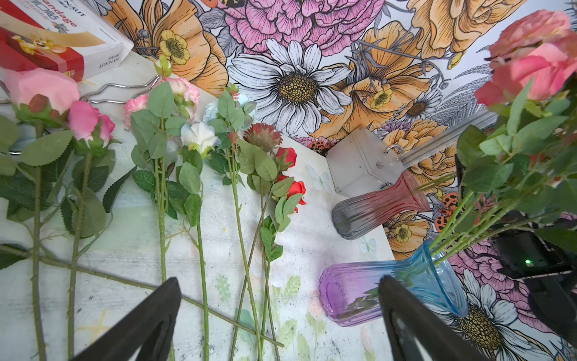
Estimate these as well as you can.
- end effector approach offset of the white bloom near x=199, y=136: 11 inches.
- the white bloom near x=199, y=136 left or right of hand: Left.
